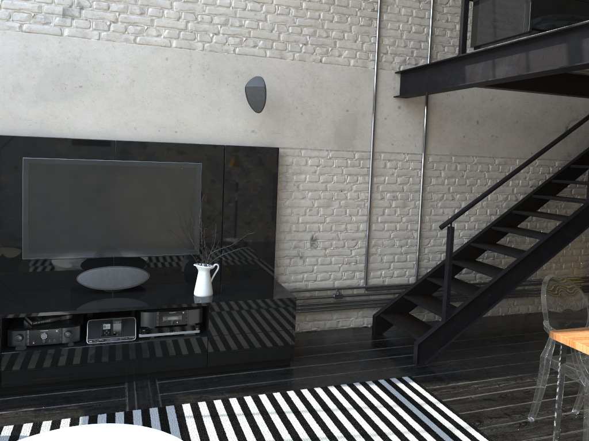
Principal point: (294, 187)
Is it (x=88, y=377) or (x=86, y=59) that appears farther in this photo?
(x=86, y=59)

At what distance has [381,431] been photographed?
122 inches

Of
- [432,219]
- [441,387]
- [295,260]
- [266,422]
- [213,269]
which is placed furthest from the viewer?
[432,219]

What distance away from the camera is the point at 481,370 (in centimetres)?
409

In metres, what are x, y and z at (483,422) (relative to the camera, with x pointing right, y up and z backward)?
(1.21, -1.51, -3.27)

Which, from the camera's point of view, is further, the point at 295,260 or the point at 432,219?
the point at 432,219

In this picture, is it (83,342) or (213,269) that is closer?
(83,342)

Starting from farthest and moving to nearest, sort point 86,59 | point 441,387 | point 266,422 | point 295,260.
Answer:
1. point 295,260
2. point 86,59
3. point 441,387
4. point 266,422

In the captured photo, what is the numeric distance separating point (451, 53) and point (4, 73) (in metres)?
3.99

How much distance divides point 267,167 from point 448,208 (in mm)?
2020

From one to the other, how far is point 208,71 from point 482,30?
2.21 meters

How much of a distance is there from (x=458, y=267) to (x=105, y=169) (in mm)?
3421

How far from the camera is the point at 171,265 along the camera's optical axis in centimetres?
425

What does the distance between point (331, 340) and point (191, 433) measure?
1874 mm

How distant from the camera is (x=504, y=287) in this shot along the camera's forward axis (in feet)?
14.4

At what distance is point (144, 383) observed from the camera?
3.62 meters

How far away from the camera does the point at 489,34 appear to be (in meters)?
3.79

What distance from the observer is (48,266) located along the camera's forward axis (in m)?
3.94

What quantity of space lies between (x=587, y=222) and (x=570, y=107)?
162 cm

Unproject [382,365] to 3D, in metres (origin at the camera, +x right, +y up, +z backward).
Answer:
(0.71, -1.44, -4.11)

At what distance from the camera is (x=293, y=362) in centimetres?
409

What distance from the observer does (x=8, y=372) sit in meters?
3.35

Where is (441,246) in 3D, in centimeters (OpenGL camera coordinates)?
(151, -60, -524)
